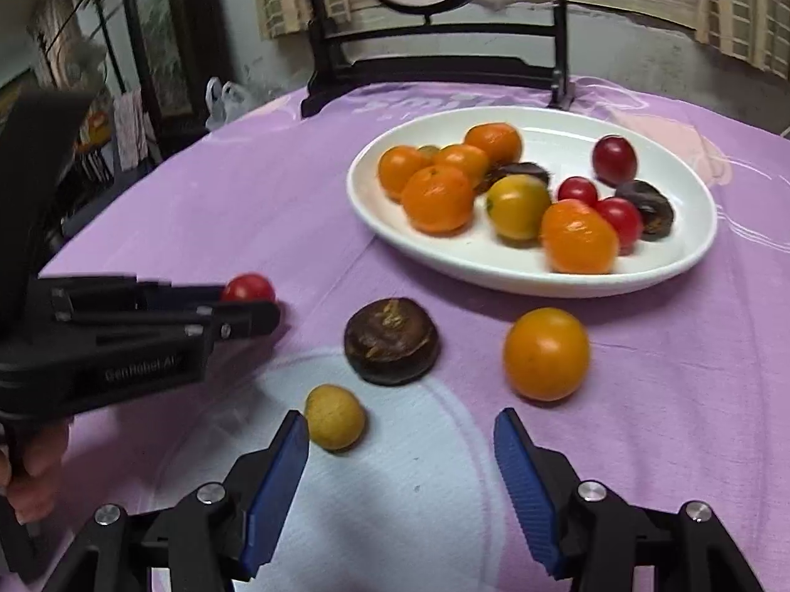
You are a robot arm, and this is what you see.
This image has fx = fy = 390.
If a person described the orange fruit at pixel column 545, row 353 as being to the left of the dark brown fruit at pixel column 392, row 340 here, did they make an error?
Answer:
yes
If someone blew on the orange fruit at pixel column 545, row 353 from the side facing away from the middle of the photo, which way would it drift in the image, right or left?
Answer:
left
